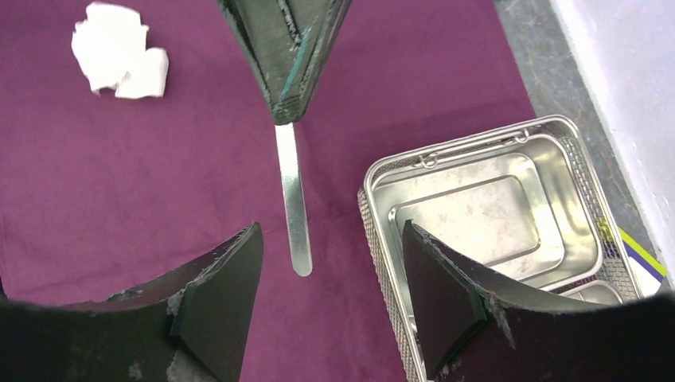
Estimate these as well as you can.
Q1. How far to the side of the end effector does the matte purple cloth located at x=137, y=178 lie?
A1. 19.7cm to the left

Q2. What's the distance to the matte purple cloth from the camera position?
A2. approximately 34.2cm

